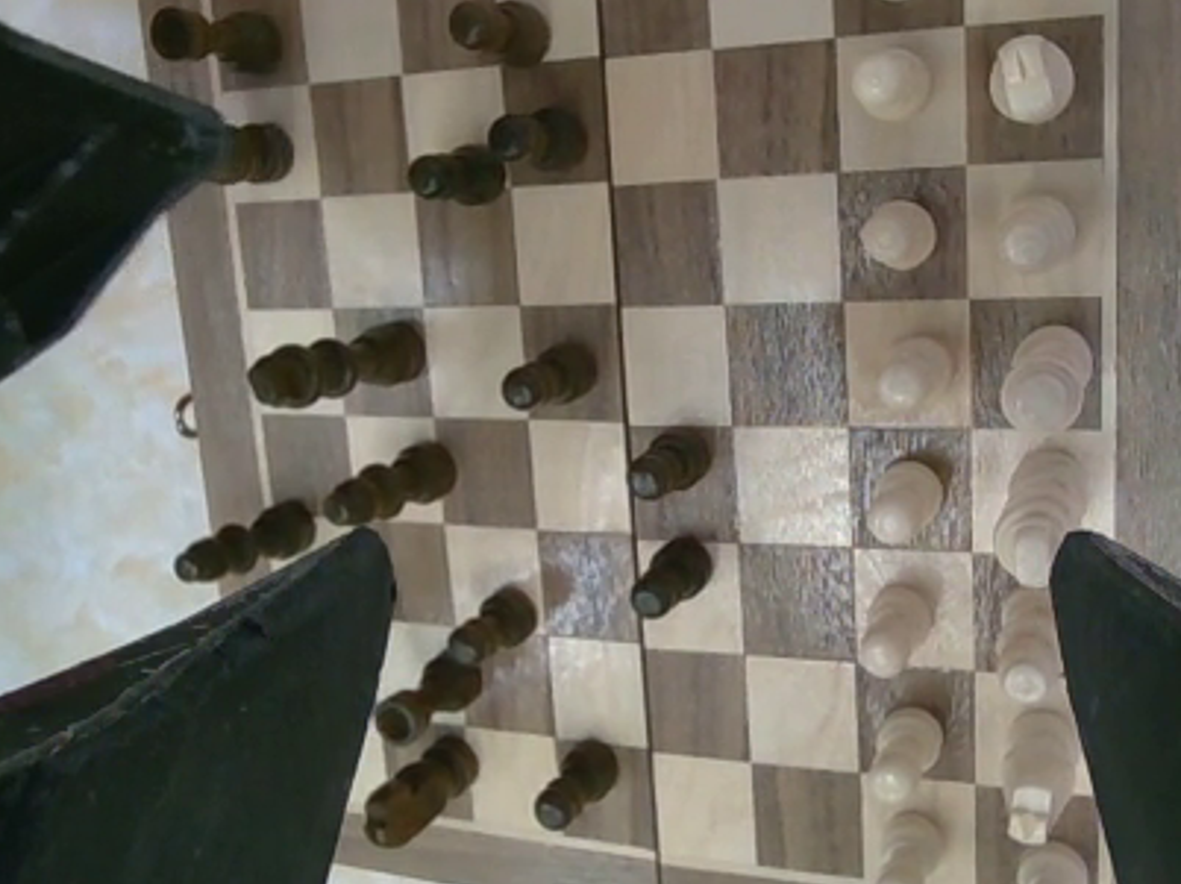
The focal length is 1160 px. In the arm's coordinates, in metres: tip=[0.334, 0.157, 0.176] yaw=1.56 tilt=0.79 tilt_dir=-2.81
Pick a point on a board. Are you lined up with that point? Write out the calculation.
Board: at (1170, 127)
Going straight down, the gripper lands at: (909, 410)
Gap right in the image ≈ 0.056 m
Gap up in the image ≈ 0.065 m
Image right, in the arm's axes = (cos(yaw), sin(yaw)) = (cos(1.56), sin(1.56)) = (0.011, 1.000)
Image up, in the arm's axes = (-sin(yaw), cos(yaw)) = (-1.000, 0.011)
Move = gap right × image right + gap up × image up = 0.056 × (0.011, 1.000) + 0.065 × (-1.000, 0.011) = (-0.064, 0.057) m
Goal = tip + move = (0.334, 0.157) + (-0.064, 0.057) = (0.270, 0.214) m
Distance to move = √((-0.064)² + 0.057²) = 0.086 m
Lined up (within 0.02 m)? 0.086 ≥ 0.02, so no
